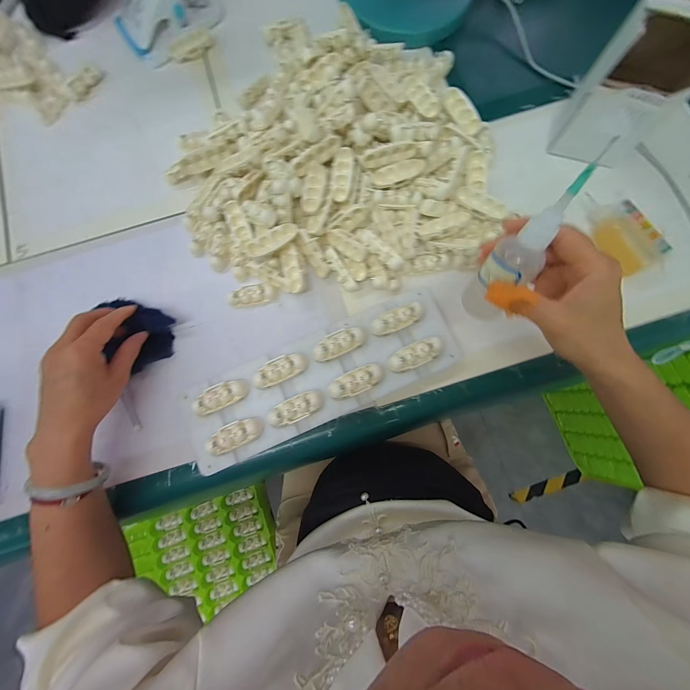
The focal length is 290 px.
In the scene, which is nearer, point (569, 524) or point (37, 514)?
point (37, 514)

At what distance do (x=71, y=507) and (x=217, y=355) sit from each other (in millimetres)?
187

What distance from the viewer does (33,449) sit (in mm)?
269

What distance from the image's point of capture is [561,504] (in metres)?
1.097

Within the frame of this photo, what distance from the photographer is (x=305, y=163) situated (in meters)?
0.357

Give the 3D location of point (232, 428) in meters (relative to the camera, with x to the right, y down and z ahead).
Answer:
(-0.122, 0.091, 0.319)

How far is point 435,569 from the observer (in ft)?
0.818

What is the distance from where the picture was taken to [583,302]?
21.5 cm

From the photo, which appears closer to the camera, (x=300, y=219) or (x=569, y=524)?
(x=300, y=219)

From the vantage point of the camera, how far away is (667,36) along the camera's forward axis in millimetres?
303

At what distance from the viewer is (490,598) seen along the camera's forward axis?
216mm

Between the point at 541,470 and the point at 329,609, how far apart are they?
116.3cm

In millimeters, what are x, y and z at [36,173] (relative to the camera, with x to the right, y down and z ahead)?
(-444, -248, 424)

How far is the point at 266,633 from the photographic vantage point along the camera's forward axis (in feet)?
0.821

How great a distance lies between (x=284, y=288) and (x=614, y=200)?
0.434m

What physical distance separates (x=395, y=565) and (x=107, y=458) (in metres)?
0.338

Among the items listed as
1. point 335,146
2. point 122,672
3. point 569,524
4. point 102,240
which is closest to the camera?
point 122,672

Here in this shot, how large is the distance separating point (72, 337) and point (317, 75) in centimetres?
43.2

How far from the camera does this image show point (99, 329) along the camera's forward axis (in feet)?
0.969

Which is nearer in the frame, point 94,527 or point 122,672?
point 122,672

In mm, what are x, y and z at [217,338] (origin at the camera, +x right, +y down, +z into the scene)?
(-156, -8, 360)

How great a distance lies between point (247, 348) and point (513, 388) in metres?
1.118

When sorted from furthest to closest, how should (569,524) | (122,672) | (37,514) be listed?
(569,524) → (37,514) → (122,672)
